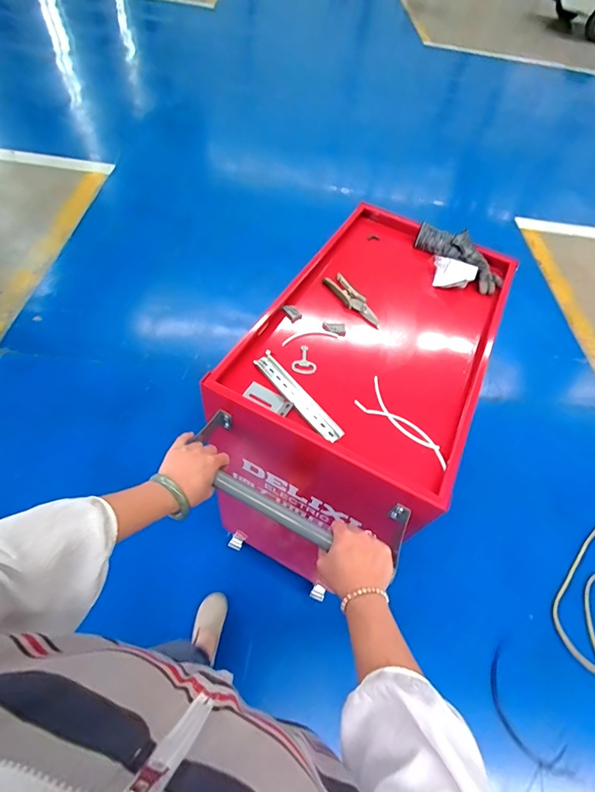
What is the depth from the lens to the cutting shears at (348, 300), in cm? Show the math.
Opposite edges: (325, 277), (377, 329)
True size across the line of sight ≈ 15.9 cm
Size in the image = sqrt((377 - 325)^2 + (329 - 277)^2) = 74 px
Focal length ≈ 380 px
Distance = focal length * true size / size in the image = 380 * 15.9 / 74 = 81.6 cm
